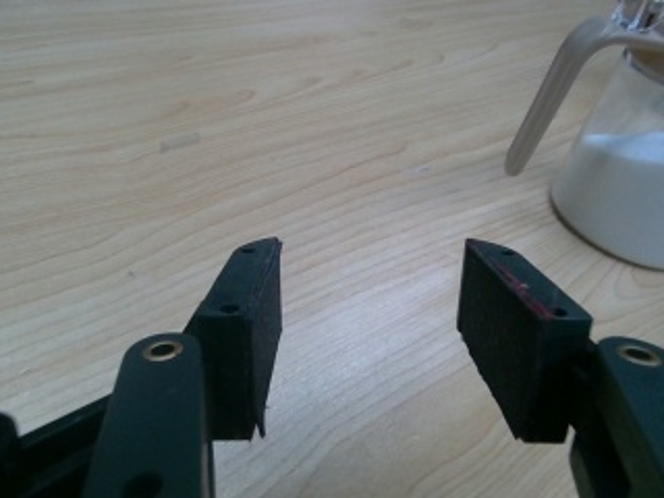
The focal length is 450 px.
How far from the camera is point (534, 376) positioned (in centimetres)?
7.6

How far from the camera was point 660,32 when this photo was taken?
0.219 meters

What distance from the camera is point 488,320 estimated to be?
92 millimetres

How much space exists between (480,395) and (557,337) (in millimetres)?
155

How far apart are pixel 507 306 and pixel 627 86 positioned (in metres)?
0.233

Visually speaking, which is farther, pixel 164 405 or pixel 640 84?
pixel 640 84

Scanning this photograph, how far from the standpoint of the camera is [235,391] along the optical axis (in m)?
0.077

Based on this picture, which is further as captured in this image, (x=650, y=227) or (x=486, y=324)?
(x=650, y=227)

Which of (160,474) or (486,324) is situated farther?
(486,324)

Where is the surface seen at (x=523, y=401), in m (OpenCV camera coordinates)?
(0.033, 0.027, 0.079)

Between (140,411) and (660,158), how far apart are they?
282 millimetres

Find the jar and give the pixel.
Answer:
[662, 187]

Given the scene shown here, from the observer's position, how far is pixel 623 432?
5.8 cm

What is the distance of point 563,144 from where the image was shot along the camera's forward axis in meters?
0.386

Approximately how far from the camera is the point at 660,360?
67 millimetres

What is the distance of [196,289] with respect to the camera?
0.768ft

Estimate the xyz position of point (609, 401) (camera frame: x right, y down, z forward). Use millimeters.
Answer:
(39, 22, 63)
